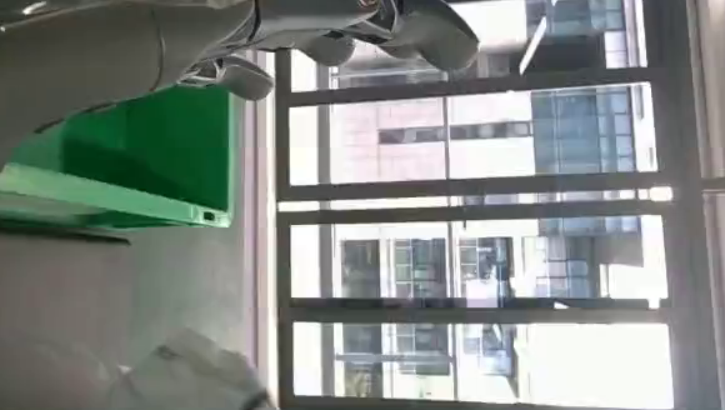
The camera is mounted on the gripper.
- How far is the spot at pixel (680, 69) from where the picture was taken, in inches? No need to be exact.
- 93 in
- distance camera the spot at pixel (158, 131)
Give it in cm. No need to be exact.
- 52 cm
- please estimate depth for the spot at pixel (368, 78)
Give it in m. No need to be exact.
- 2.65 m
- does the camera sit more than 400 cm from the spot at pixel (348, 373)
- no
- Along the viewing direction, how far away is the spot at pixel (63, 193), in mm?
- 292 mm
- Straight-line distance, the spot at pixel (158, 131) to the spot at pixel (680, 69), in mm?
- 2480 mm
